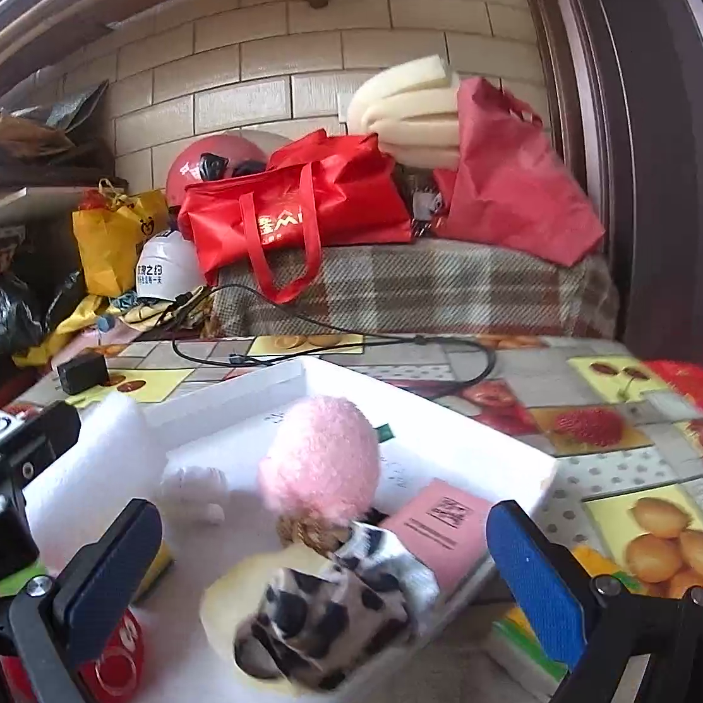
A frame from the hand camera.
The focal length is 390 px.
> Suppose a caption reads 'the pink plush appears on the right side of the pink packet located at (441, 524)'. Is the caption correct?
No.
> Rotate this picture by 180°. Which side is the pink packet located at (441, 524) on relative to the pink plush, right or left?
Left.
